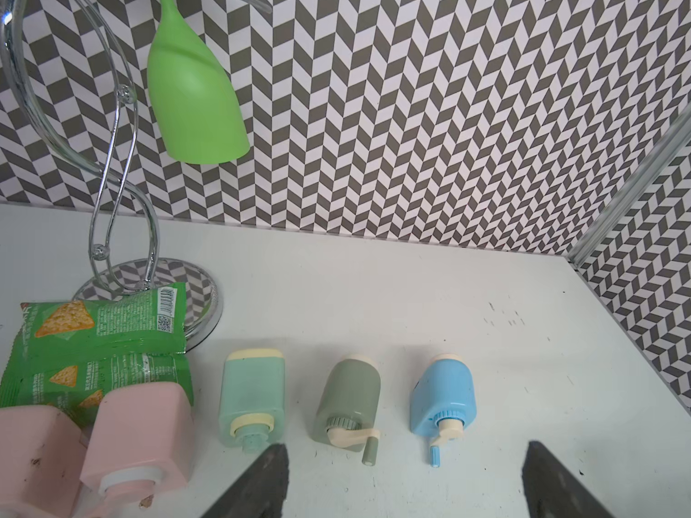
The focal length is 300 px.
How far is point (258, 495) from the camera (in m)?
0.072
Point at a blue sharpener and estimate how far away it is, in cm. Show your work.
Position in the image: (445, 395)
Edge pixels: (419, 435), (469, 369)
Size in pixels = sqrt((469 - 419)^2 + (435 - 369)^2) = 83 px
Actual size ≈ 9.7 cm
Depth = focal length * actual size / size in pixels = 300 * 9.7 / 83 = 35.1 cm
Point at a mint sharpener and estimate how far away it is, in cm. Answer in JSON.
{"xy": [250, 398], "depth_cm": 27.1}
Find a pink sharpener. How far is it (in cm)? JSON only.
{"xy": [138, 432], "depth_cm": 23.2}
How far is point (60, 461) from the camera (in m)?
0.229
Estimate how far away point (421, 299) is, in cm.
55.0
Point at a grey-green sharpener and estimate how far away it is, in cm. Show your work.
Position in the image: (348, 398)
Edge pixels: (320, 402), (376, 412)
Size in pixels = sqrt((376 - 320)^2 + (412 - 402)^2) = 57 px
Actual size ≈ 5.4 cm
Depth = focal length * actual size / size in pixels = 300 * 5.4 / 57 = 28.4 cm
